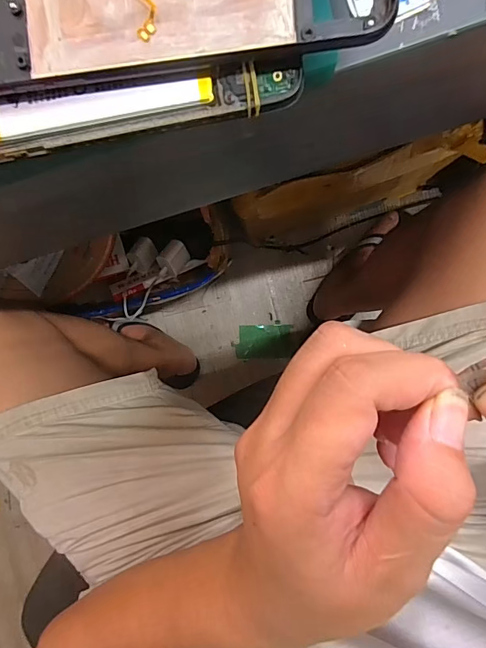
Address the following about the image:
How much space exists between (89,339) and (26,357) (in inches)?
5.41

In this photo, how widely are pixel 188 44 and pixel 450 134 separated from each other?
0.544 meters

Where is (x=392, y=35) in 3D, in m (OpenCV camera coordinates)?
(0.051, -0.100, 0.151)

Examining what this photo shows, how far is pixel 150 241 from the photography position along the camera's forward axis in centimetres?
67.9

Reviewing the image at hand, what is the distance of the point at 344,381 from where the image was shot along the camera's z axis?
0.435 ft

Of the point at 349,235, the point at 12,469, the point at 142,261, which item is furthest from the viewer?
the point at 349,235

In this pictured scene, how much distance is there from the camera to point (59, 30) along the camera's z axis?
0.127 m

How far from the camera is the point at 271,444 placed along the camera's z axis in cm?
14.7

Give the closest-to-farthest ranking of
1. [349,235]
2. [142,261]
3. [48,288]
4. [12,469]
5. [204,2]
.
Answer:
1. [204,2]
2. [12,469]
3. [48,288]
4. [142,261]
5. [349,235]

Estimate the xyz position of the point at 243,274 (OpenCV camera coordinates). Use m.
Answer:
(0.000, -0.104, 0.878)

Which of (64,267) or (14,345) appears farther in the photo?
(64,267)

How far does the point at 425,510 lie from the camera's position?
126 millimetres

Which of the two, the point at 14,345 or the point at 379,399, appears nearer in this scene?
the point at 379,399

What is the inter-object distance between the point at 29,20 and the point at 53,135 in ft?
0.105

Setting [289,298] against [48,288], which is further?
[289,298]

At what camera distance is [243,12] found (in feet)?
0.412

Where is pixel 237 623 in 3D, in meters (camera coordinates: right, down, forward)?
(-0.003, 0.140, 0.188)

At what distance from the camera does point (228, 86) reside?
0.427 ft

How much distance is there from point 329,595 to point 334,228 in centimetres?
79.9

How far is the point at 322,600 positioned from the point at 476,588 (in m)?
0.260

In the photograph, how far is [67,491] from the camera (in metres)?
0.380

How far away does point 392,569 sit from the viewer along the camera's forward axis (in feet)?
0.443

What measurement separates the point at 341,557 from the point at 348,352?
7.1cm
